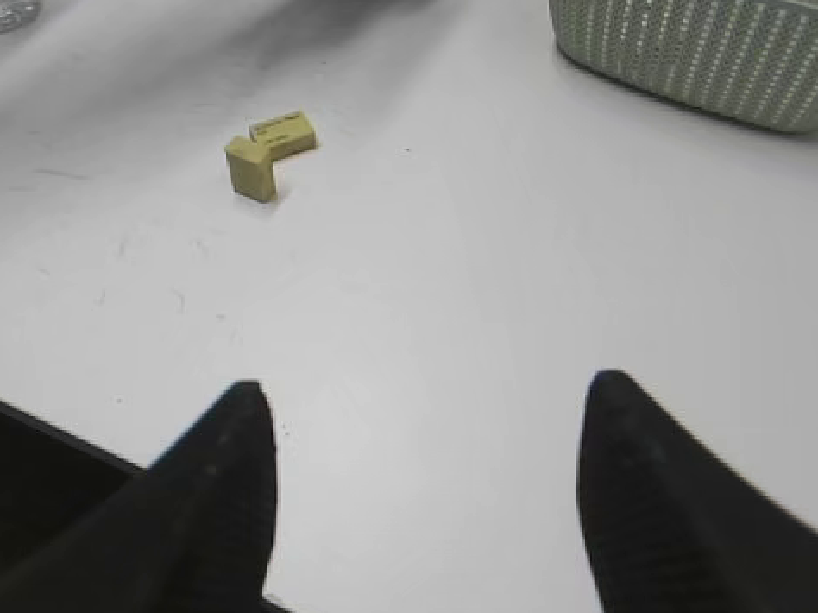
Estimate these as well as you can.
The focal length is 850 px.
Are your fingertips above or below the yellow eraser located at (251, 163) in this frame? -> Below.
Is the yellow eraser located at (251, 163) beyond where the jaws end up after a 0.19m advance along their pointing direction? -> Yes.
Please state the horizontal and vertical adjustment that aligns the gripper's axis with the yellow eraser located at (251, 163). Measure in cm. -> 8.6 left and 5.7 down
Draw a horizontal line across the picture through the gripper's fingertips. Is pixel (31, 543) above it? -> No.
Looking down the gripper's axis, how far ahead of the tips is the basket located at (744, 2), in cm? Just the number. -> 34.2
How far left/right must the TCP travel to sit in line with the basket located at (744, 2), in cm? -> 16.4 right
